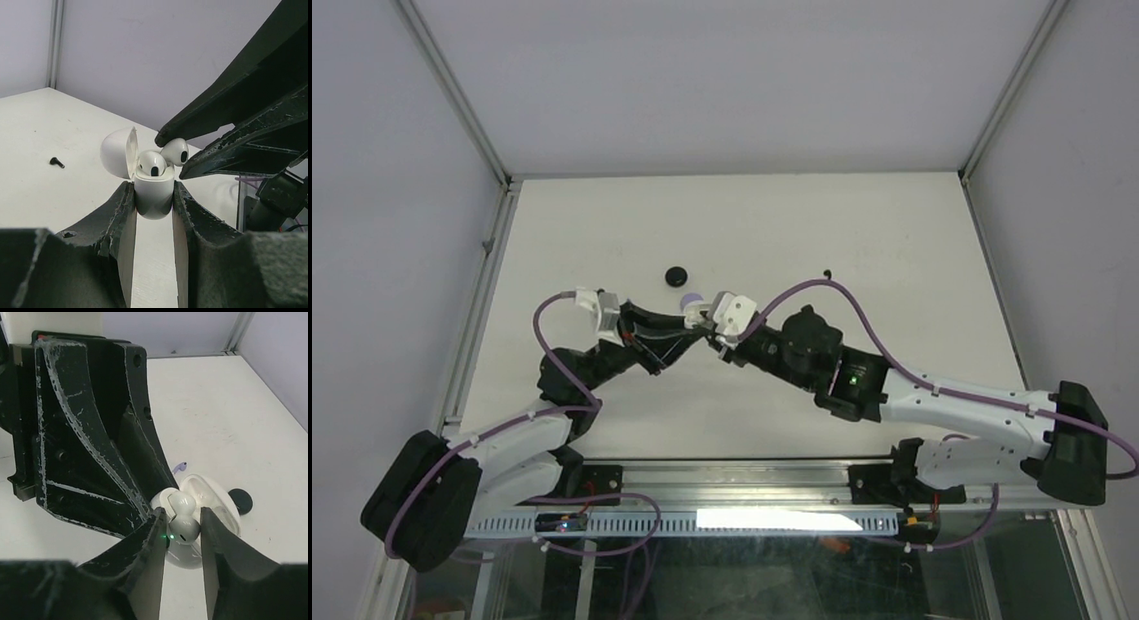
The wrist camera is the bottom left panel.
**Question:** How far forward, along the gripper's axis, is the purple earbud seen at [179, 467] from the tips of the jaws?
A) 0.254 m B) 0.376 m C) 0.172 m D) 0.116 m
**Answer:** A)

